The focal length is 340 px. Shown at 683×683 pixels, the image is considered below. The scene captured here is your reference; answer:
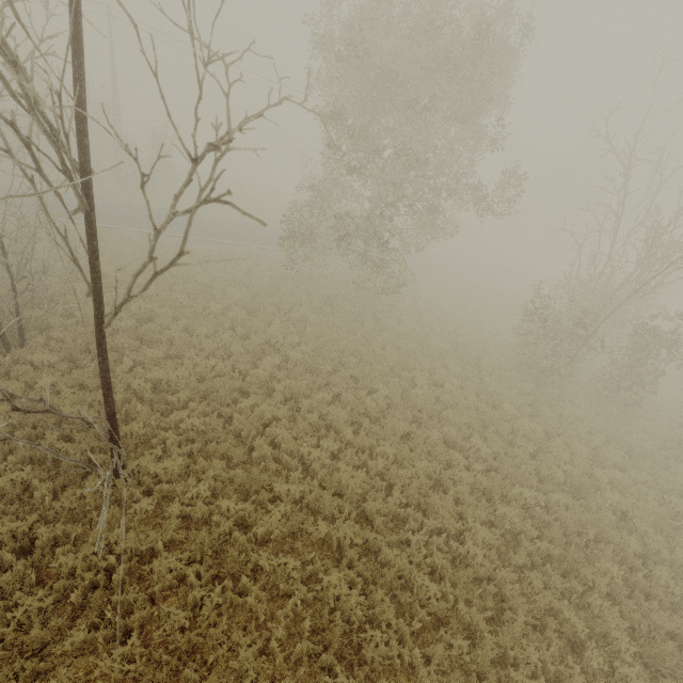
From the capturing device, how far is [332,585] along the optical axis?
6.12 meters

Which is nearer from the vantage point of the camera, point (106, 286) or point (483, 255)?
point (106, 286)

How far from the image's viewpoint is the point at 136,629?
5117 millimetres

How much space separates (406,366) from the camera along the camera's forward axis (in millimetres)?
13609

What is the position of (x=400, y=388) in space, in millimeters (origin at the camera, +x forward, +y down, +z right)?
(12523, 1742, 2172)

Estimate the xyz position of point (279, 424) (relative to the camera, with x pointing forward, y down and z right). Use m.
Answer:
(9.17, 2.22, -1.68)

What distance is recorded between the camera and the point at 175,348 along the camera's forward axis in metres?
11.2

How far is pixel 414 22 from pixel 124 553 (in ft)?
63.5

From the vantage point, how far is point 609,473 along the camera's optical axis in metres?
10.7

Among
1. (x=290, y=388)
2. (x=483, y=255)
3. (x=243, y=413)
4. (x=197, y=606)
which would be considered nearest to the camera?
(x=197, y=606)

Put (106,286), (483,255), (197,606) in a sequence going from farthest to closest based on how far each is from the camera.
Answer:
(483,255) → (106,286) → (197,606)

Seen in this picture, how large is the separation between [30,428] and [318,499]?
6.59m

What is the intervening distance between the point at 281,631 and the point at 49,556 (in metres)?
4.12

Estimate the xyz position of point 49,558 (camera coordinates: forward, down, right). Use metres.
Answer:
(5.79, 3.68, -4.95)

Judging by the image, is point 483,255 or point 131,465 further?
point 483,255

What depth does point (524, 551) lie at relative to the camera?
783 cm

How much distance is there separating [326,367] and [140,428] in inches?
234

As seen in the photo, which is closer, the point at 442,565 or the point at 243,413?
the point at 442,565

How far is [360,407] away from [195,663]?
7120 millimetres

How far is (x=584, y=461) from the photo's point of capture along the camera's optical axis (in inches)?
432

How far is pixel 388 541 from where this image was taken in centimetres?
741

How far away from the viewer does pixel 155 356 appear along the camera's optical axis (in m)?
10.5
